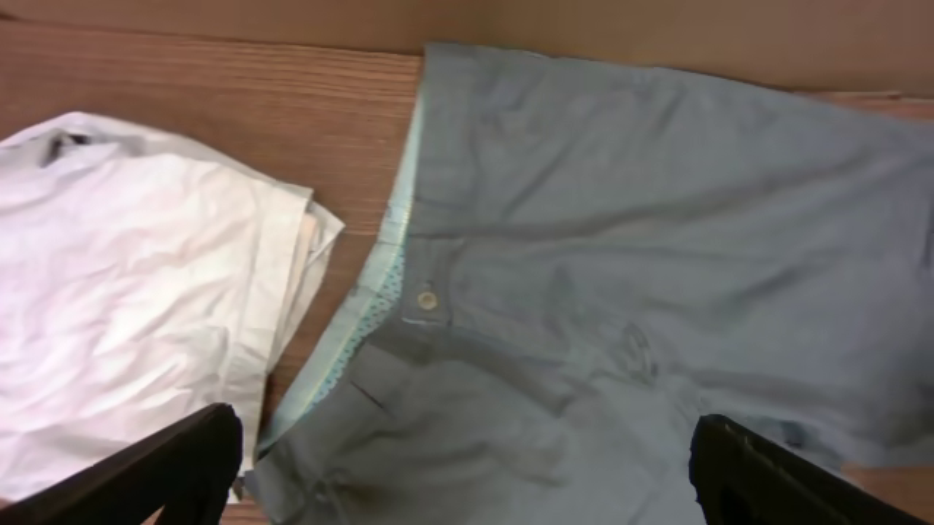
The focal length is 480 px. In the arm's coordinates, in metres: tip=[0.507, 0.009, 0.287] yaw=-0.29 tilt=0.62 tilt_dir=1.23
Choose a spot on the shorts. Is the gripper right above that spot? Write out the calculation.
Shorts: pixel (641, 250)
Spot straight below the gripper: (454, 365)
Error right in the image ~ 0.157 m
Error up in the image ~ 0.097 m
Image right, in the arm's axes = (cos(yaw), sin(yaw)) = (cos(-0.29), sin(-0.29)) = (0.958, -0.286)
Image up, in the arm's axes = (-sin(yaw), cos(yaw)) = (0.286, 0.958)
Move = error right * image right + error up * image up = 0.157 * (0.958, -0.286) + 0.097 * (0.286, 0.958) = (0.178, 0.048) m
New position = tip + move = (0.507, 0.009) + (0.178, 0.048) = (0.685, 0.057) m
Distance to move = sqrt(0.178**2 + 0.048**2) = 0.184 m
Lined up (within 0.02 m)? 0.184 >= 0.02, so no
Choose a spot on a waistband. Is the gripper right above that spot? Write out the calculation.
Waistband: pixel (383, 277)
Spot straight below the gripper: (454, 365)
Error right in the image ~ -0.060 m
Error up in the image ~ 0.071 m
Image right, in the arm's axes = (cos(yaw), sin(yaw)) = (cos(-0.29), sin(-0.29)) = (0.958, -0.286)
Image up, in the arm's axes = (-sin(yaw), cos(yaw)) = (0.286, 0.958)
Move = error right * image right + error up * image up = -0.060 * (0.958, -0.286) + 0.071 * (0.286, 0.958) = (-0.037, 0.085) m
New position = tip + move = (0.507, 0.009) + (-0.037, 0.085) = (0.470, 0.094) m
Distance to move = sqrt((-0.037)**2 + 0.085**2) = 0.093 m
Lined up (within 0.02 m)? 0.093 >= 0.02, so no
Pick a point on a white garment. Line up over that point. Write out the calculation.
White garment: pixel (132, 277)
Spot straight below the gripper: (454, 365)
Error right in the image ~ -0.236 m
Error up in the image ~ 0.062 m
Image right, in the arm's axes = (cos(yaw), sin(yaw)) = (cos(-0.29), sin(-0.29)) = (0.958, -0.286)
Image up, in the arm's axes = (-sin(yaw), cos(yaw)) = (0.286, 0.958)
Move = error right * image right + error up * image up = -0.236 * (0.958, -0.286) + 0.062 * (0.286, 0.958) = (-0.208, 0.127) m
New position = tip + move = (0.507, 0.009) + (-0.208, 0.127) = (0.299, 0.136) m
Distance to move = sqrt((-0.208)**2 + 0.127**2) = 0.244 m
Lined up before the move (within 0.02 m)? 0.244 >= 0.02, so no
